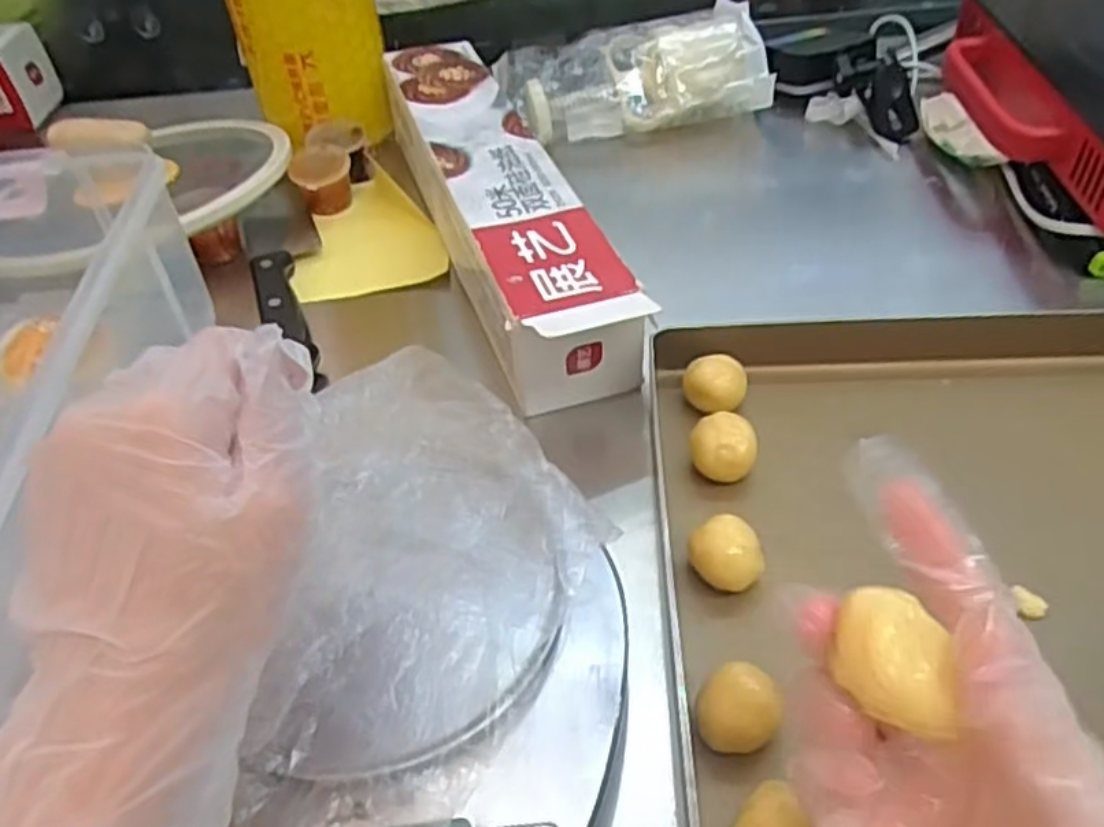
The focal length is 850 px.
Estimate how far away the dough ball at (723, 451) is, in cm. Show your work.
Endpoints: (723, 411), (723, 484)
Real size ≈ 3.1 cm
Size in the image = 484 − 411 = 73 px
Depth = focal length × real size ÷ size in the image = 850 × 3.1 ÷ 73 = 36.1 cm
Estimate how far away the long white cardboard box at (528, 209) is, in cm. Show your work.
Endpoints: (442, 43), (610, 397)
Real size ≈ 22.8 cm
Size in the image = √((610 − 442)² + (397 − 43)²) = 392 px
Depth = focal length × real size ÷ size in the image = 850 × 22.8 ÷ 392 = 49.4 cm
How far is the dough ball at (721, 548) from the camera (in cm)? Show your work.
Endpoints: (727, 513), (727, 593)
Real size ≈ 3.0 cm
Size in the image = 593 − 513 = 80 px
Depth = focal length × real size ÷ size in the image = 850 × 3.0 ÷ 80 = 31.9 cm
